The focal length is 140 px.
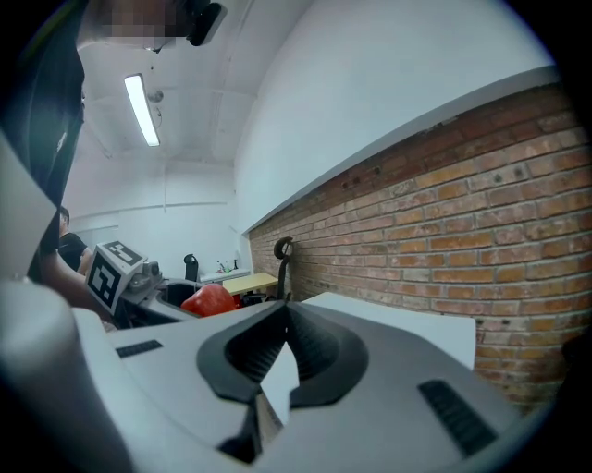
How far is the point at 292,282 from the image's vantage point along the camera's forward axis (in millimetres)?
1255

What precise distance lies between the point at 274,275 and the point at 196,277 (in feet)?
3.998

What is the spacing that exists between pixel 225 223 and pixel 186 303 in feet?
8.515

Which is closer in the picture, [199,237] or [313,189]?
[313,189]

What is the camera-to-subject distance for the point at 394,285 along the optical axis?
509 millimetres

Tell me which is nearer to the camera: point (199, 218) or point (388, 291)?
point (388, 291)

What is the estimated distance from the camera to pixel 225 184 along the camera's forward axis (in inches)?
102.08

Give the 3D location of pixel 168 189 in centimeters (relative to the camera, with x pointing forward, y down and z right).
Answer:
(202.6, -84.2, -230.7)

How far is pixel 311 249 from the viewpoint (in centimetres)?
99.2

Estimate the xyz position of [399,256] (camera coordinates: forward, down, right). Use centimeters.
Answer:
(49.2, 8.7, 43.2)

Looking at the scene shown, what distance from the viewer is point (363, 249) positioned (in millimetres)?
643

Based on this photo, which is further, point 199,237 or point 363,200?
point 199,237

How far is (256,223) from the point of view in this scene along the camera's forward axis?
1676 millimetres

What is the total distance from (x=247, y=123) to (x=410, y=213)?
8.097 feet

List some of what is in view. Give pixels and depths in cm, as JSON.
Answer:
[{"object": "apple", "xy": [212, 300], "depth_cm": 16.0}]

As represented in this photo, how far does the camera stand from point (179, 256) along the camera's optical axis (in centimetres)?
196.9

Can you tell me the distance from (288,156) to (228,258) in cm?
208.0

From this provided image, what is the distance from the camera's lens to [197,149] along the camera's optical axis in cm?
217.7
